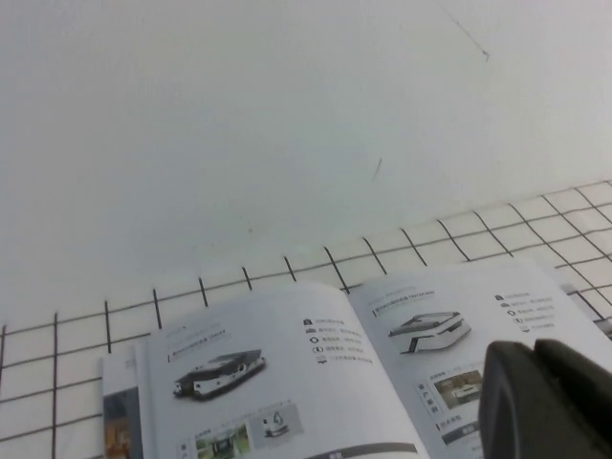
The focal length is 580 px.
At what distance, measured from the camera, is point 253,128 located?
0.566 meters

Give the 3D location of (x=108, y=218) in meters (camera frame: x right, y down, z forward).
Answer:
(-0.190, -0.019, 0.570)

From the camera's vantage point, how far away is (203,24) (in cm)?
49.0

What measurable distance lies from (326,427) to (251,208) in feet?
0.856

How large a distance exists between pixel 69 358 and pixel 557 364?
1.790 feet

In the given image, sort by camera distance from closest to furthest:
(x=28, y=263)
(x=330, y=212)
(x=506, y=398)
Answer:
(x=506, y=398) < (x=28, y=263) < (x=330, y=212)

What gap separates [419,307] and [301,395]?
16.7cm

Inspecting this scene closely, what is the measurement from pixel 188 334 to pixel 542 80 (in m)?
0.476

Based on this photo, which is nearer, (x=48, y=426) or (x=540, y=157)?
(x=48, y=426)

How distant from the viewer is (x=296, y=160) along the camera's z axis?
1.988 ft

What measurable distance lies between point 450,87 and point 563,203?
0.764ft

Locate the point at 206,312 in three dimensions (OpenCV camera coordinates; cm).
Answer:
(-9.4, 7.3, 56.2)

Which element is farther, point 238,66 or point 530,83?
point 530,83

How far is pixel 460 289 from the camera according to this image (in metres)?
0.598

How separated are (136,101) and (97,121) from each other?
38mm

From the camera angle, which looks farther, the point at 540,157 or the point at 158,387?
the point at 540,157

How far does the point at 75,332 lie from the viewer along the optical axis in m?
0.589

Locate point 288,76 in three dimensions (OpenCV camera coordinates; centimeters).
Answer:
(-1.3, -15.2, 54.5)

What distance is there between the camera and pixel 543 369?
97 mm

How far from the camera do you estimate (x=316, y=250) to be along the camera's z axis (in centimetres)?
68.7

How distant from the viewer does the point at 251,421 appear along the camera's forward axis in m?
0.458

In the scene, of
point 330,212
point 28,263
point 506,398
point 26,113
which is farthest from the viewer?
point 330,212

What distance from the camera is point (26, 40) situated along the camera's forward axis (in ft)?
1.481
